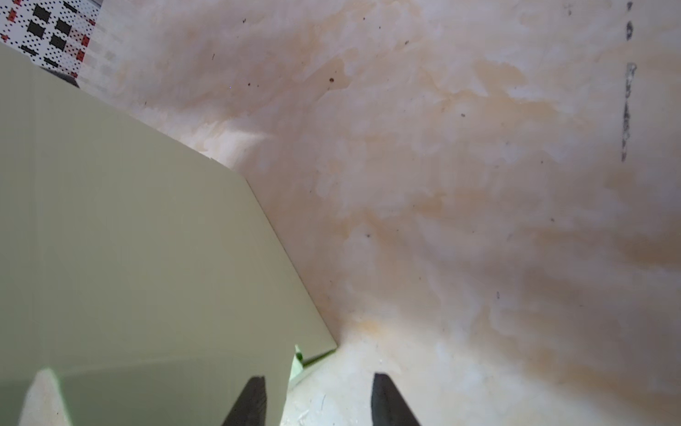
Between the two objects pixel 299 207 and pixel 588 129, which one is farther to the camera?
pixel 299 207

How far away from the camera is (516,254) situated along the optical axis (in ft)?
0.498

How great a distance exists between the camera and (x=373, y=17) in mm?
227

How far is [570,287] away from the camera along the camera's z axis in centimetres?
14.0

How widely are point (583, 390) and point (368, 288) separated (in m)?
0.098

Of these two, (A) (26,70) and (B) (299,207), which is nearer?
(A) (26,70)

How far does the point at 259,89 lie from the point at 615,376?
0.281m

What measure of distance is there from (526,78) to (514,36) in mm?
25

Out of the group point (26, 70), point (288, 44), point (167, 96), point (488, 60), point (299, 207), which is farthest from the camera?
point (167, 96)

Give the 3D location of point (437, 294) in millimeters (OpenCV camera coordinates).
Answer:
(49, 40, 163)

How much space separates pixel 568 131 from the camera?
0.154m

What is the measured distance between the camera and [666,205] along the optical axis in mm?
133

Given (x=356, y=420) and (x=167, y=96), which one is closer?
(x=356, y=420)

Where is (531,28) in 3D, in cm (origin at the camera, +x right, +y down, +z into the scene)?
(9.8, -9.0, 17.3)

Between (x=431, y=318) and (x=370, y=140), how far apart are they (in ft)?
0.350

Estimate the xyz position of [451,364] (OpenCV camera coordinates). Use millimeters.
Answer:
(52, 69, 153)

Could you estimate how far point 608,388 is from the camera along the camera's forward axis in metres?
0.127

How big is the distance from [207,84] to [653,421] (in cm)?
37.3

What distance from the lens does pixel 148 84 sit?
15.22 inches

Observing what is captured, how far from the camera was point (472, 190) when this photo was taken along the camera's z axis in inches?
6.60

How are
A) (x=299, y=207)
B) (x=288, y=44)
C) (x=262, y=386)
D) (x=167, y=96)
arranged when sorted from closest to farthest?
(x=262, y=386) → (x=299, y=207) → (x=288, y=44) → (x=167, y=96)

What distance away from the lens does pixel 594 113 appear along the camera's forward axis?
15.1cm

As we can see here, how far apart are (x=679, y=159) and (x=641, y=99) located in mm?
28
